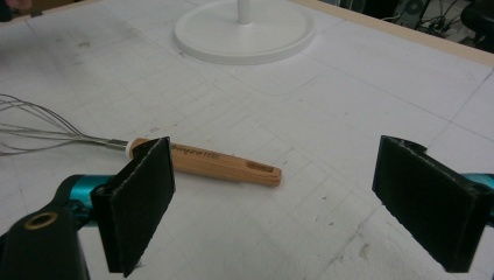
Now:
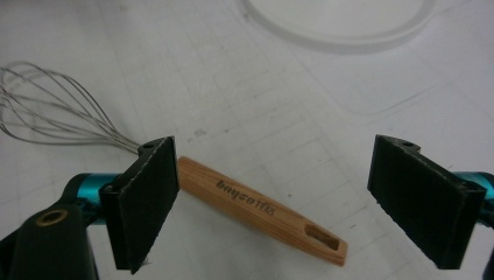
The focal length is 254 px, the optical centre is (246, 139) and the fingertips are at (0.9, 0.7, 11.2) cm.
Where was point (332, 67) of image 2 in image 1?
[252, 72]
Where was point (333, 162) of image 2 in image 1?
[263, 127]
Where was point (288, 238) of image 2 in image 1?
[232, 172]
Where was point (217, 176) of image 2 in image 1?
[171, 145]
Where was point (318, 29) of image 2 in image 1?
[236, 51]
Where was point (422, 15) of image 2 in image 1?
[308, 31]
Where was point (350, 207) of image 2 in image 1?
[280, 151]
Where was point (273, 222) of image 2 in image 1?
[219, 163]
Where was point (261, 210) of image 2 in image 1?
[208, 157]
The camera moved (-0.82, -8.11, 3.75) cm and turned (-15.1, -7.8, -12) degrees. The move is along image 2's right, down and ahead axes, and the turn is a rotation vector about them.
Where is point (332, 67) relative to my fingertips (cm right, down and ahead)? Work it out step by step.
Same point in image 1: (252, 72)
Lens distortion: small
Corrected for the turn = (252, 72) rotated by (15.1, 7.8, 12) degrees = (313, -1)
Parallax in y = -1 - 67 = -68 px
Pixels from centre = -1 - 139 = -140 px
Depth = (focal length * move down - pixels from centre * move ahead) / parallax = (254 * (-8.11) - (-140) * 3.75) / (-68) = (-2059.94 - (-525)) / (-68) = -1534.94 / (-68) = 22.6 cm
Right of the camera = (x - centre x) * depth / focal length = (332 - 246) * 22.6 / 254 = 7.7 cm
Down from the camera = (y - centre y) * depth / focal length = (67 - 139) * 22.6 / 254 = -6.4 cm
Offset = (right, down, depth) - fingertips = (7.7, -6.4, 22.6) - (0.9, 0.7, 11.2) = (6.8, -7.1, 11.4) cm
Would the fingertips close on that exact spot? no
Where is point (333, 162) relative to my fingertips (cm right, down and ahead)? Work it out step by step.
Same point in image 1: (263, 127)
Lens distortion: small
Corrected for the turn = (263, 127) rotated by (15.1, 7.8, 12) degrees = (310, 65)
Parallax in y = 65 - 162 = -97 px
Pixels from centre = 65 - 139 = -74 px
Depth = (focal length * move down - pixels from centre * move ahead) / parallax = (254 * (-8.11) - (-74) * 3.75) / (-97) = (-2059.94 - (-277.5)) / (-97) = -1782.44 / (-97) = 18.4 cm
Right of the camera = (x - centre x) * depth / focal length = (333 - 246) * 18.4 / 254 = 6.3 cm
Down from the camera = (y - centre y) * depth / focal length = (162 - 139) * 18.4 / 254 = 1.7 cm
Offset = (right, down, depth) - fingertips = (6.3, 1.7, 18.4) - (0.9, 0.7, 11.2) = (5.4, 1.0, 7.2) cm
Would the fingertips close on that exact spot? no
